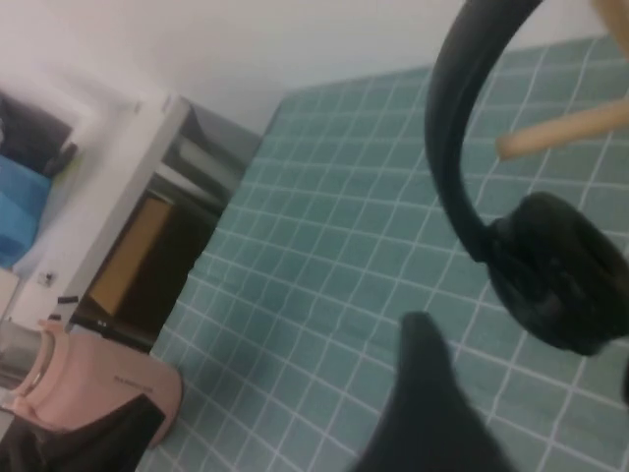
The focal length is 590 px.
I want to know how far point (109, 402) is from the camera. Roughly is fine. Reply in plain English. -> Along the camera's viewing axis, point (109, 402) is 648 mm out.
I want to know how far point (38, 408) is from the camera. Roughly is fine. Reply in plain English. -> Along the camera's viewing axis, point (38, 408) is 609 mm out.
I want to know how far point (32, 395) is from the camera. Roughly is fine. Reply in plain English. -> Along the camera's viewing axis, point (32, 395) is 604 mm out.
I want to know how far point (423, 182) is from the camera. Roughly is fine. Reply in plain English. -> Along the camera's viewing axis, point (423, 182) is 628 mm out.
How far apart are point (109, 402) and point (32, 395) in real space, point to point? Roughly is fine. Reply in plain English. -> Going straight from point (109, 402) to point (32, 395) covers 79 mm.
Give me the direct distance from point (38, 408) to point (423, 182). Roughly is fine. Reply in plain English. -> Point (38, 408) and point (423, 182) are 459 mm apart.
